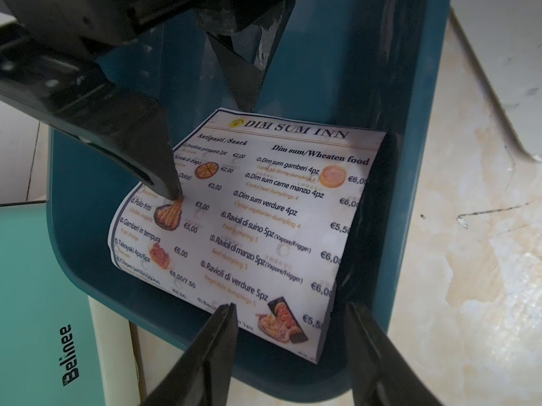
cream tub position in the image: no cream tub visible
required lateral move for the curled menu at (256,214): left
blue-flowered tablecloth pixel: not found
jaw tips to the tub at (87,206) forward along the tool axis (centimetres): 11
